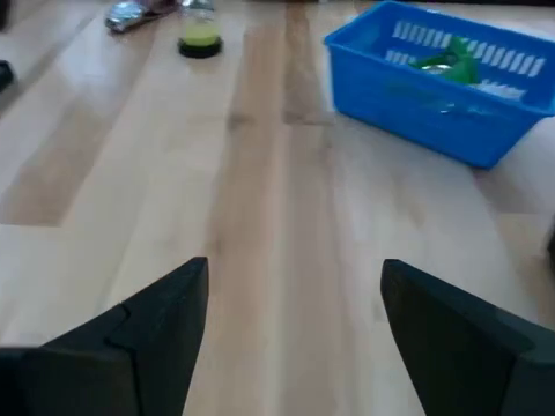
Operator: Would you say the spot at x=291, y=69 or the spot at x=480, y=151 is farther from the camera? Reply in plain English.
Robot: Between the spot at x=291, y=69 and the spot at x=480, y=151, the greater distance from the camera belongs to the spot at x=291, y=69.
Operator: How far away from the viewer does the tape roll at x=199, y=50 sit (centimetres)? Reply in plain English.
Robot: The z-distance from the camera to the tape roll at x=199, y=50 is 36.4 cm.
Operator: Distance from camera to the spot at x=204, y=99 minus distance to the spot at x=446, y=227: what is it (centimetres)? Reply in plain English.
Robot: The extra depth of the spot at x=204, y=99 over the spot at x=446, y=227 is 8.5 cm.
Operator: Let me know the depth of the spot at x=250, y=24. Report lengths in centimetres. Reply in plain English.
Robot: The depth at the spot at x=250, y=24 is 42.6 cm.
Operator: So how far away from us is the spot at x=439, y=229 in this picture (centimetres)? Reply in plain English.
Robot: The distance between the lens and the spot at x=439, y=229 is 23.0 cm.
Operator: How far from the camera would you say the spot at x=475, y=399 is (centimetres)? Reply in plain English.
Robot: The depth of the spot at x=475, y=399 is 6.8 cm.
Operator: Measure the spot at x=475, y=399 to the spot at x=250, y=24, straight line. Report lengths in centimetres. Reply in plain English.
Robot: Going straight from the spot at x=475, y=399 to the spot at x=250, y=24 covers 43.7 cm.
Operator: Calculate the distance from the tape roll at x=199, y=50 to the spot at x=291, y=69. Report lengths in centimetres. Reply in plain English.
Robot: Measured point to point, the tape roll at x=199, y=50 and the spot at x=291, y=69 are 9.3 cm apart.
